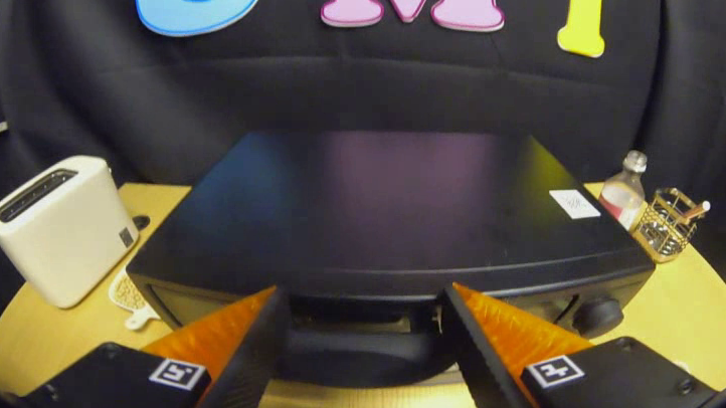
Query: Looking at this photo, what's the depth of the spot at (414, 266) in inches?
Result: 6.8 in
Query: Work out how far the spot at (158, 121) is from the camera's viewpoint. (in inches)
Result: 23.9 in
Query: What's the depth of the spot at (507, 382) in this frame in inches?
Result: 3.0 in
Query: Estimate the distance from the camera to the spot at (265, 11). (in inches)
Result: 19.4 in
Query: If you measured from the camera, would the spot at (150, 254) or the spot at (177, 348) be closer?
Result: The spot at (177, 348)
